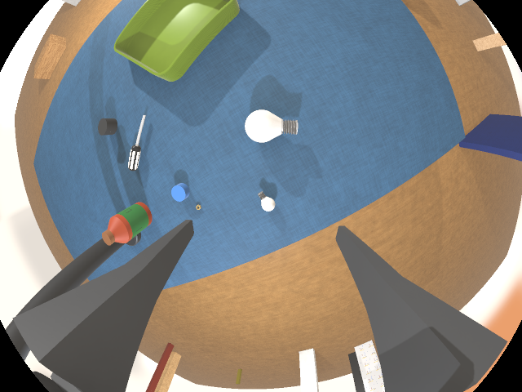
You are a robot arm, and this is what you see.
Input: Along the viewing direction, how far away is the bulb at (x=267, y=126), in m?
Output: The depth is 0.258 meters.
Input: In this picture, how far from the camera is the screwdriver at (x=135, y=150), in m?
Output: Maybe 0.317 meters.
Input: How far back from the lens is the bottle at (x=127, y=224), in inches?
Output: The camera is 11.8 inches from the bottle at (x=127, y=224).
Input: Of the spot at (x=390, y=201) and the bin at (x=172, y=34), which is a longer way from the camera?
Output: The farther one is the spot at (x=390, y=201).
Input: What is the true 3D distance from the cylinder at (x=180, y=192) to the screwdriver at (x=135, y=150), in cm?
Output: Around 14.5 centimeters.
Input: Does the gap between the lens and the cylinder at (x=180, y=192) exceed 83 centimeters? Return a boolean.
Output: False
